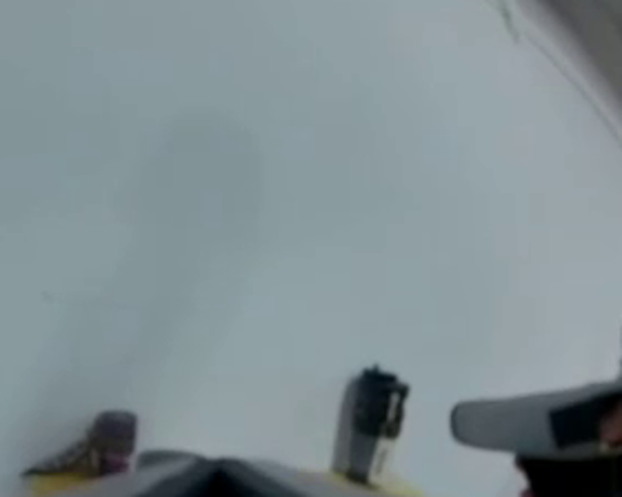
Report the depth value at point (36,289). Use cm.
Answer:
34.5 cm
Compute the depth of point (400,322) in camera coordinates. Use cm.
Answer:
64.4 cm
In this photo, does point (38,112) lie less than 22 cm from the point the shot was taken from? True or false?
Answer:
false
